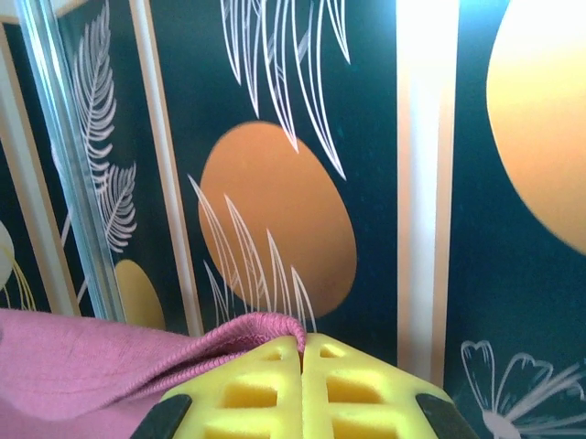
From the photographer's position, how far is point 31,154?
596 mm

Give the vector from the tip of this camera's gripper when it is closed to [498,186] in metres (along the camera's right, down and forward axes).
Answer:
(0.143, -0.061, 0.159)

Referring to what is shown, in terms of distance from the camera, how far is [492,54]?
23.4 cm

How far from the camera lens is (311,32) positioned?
30.9 centimetres

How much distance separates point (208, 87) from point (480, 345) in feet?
1.216

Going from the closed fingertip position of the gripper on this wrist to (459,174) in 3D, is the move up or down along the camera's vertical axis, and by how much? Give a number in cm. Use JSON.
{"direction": "up", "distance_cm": 7.1}

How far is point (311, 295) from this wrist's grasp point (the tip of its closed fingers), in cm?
30.1

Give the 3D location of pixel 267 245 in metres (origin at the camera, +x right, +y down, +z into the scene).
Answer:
(-0.028, 0.025, 0.413)

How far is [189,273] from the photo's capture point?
1.746ft

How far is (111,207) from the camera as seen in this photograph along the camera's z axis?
0.630 metres

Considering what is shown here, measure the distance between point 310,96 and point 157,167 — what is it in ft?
0.910

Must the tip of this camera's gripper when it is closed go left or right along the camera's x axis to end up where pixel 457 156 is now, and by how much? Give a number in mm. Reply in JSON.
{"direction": "right", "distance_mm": 119}

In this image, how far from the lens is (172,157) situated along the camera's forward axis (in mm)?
480

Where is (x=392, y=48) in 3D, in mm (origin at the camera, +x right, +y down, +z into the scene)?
(75, -133, 272)

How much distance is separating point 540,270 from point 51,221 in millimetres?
708

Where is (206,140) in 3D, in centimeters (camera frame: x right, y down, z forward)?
(-10.3, -9.9, 43.0)

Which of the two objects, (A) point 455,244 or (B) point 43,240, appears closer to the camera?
(A) point 455,244

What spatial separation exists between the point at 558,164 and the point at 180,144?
39.7 cm

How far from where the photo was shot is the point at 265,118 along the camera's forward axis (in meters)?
0.365

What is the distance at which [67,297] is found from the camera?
0.664 m

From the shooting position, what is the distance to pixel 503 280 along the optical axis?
267 millimetres

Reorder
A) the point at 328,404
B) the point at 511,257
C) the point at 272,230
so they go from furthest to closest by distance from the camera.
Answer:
the point at 272,230
the point at 511,257
the point at 328,404

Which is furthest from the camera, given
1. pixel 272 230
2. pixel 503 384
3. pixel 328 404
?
pixel 272 230

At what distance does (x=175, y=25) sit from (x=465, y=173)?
35.6 cm

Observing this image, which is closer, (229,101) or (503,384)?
(503,384)

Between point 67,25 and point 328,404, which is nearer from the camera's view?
point 328,404

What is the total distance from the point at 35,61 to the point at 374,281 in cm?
61.2
